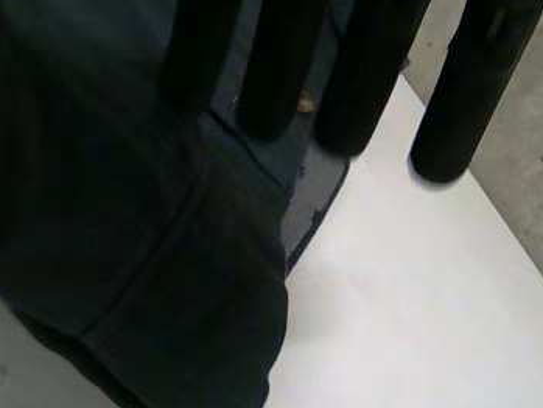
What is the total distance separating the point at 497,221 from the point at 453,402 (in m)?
0.32

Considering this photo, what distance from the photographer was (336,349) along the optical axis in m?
0.22

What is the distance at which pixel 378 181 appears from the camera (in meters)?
0.38

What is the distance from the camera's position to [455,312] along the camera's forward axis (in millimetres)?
327

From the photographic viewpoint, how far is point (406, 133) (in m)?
0.50

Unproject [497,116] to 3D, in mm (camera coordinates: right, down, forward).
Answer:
(207, -81, 590)

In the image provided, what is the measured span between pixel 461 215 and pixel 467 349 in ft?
0.58

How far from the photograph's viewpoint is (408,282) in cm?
30.8

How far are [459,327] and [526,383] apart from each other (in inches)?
2.28

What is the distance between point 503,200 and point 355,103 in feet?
1.61

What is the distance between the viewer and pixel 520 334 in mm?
390

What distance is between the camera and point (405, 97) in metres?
0.58

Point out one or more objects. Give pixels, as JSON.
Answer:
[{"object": "cloth", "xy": [145, 284]}]

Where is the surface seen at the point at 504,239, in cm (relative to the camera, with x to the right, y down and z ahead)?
(19.4, 3.0, 53.0)

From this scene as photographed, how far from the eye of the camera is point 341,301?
249mm
